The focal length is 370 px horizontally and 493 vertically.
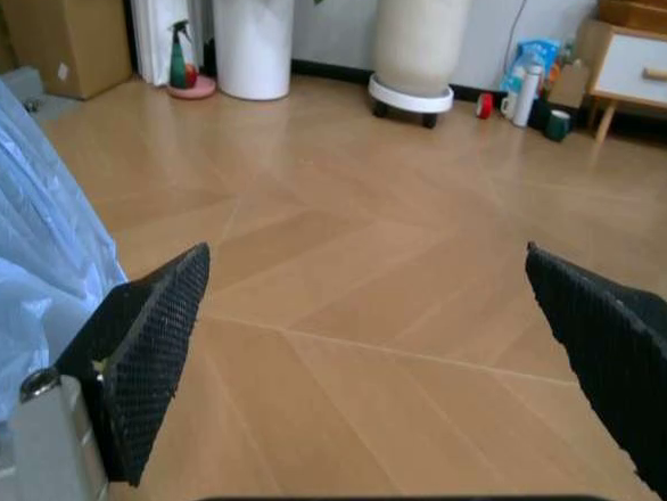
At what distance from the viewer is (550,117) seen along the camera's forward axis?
1.739 metres

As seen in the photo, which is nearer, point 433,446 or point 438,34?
point 433,446

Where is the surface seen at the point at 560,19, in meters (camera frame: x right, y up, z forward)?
(1.169, 0.890, 1.902)

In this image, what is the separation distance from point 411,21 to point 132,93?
121.4 cm

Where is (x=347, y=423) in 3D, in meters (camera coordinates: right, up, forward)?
(0.023, -0.215, 0.616)

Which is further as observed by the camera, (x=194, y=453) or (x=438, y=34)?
(x=438, y=34)

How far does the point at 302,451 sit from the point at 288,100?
1.424 metres

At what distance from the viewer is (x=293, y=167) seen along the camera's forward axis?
125.1cm

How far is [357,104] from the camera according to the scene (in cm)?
183.1

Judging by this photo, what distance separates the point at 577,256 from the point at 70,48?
1833mm

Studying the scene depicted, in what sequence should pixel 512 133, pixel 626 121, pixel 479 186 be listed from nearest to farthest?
pixel 479 186 → pixel 512 133 → pixel 626 121

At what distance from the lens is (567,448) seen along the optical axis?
62.8 cm

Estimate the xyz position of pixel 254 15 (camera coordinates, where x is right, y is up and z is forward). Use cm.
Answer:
(-33.8, 75.0, 156.1)

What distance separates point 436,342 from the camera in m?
0.761

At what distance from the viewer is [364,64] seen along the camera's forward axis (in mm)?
2099

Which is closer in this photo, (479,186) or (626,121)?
(479,186)

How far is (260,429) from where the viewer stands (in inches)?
23.24

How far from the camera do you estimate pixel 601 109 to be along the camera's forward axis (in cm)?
195.2

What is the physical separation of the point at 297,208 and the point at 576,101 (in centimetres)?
150.7

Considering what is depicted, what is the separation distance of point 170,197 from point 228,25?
2.748 ft

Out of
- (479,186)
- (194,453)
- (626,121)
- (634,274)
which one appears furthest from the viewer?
(626,121)

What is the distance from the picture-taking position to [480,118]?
1874 millimetres

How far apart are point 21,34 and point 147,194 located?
90.3cm
